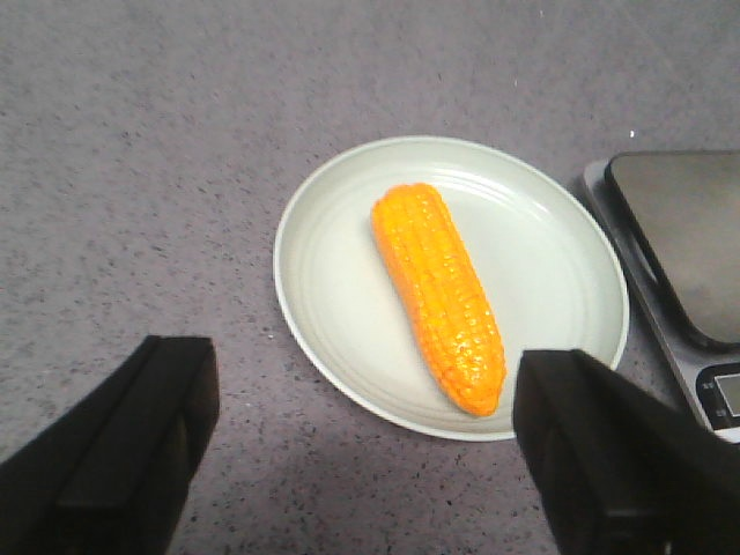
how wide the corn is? A grasp on the corn requires a jaw opening of about 4.1 cm.
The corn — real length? The estimate for the length of the corn is 13.2 cm.
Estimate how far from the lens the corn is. The camera is separated from the corn by 30.9 cm.
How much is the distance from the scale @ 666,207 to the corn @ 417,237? Measured in 3D, the distance from the scale @ 666,207 to the corn @ 417,237 is 16.4 cm.
